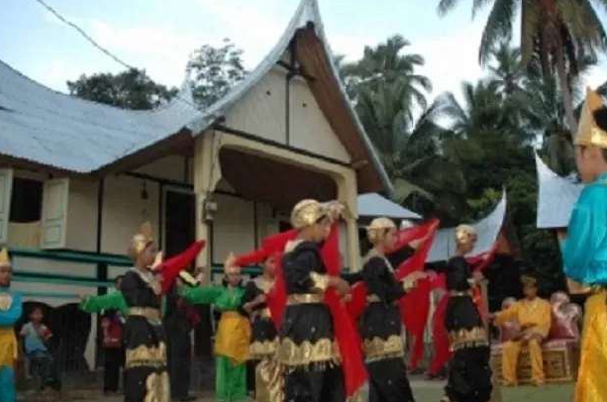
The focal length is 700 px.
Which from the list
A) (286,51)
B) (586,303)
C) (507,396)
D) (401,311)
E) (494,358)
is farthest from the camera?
(286,51)

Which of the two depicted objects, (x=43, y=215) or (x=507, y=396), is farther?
(x=43, y=215)

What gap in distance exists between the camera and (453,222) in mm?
24018

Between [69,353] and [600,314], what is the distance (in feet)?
31.6

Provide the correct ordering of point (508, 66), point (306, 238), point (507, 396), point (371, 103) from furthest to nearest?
point (508, 66), point (371, 103), point (507, 396), point (306, 238)

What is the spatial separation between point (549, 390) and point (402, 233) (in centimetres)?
416

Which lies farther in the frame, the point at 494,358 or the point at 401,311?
the point at 494,358

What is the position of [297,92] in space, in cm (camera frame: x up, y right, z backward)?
(206, -11, -1329)

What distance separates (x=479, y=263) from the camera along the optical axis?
7145 millimetres

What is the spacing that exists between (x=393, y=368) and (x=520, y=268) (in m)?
13.8

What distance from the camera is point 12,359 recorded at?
6.51 m

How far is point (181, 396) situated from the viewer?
8915mm

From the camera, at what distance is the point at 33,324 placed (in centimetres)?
947

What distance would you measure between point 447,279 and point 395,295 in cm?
127

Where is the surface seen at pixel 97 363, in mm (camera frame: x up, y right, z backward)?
(-2607, -3295, -11270)

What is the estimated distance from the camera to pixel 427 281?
6.43 m

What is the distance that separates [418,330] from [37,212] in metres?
7.26

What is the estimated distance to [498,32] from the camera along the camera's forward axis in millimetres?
20253

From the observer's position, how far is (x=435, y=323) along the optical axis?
698 centimetres

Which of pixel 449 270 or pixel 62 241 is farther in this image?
pixel 62 241

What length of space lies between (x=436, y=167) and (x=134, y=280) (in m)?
19.5

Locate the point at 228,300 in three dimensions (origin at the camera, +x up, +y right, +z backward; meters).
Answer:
(-1.12, -0.85, -7.92)

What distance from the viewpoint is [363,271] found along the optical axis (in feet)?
18.1
